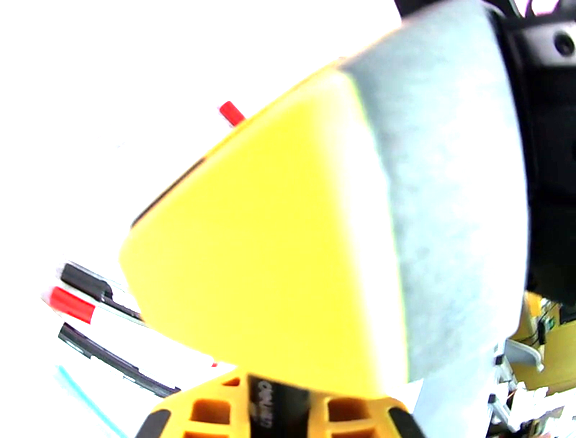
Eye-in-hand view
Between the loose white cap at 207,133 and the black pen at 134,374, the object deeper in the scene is the loose white cap.
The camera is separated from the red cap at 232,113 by 31 cm.
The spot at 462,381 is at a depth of 45 cm.
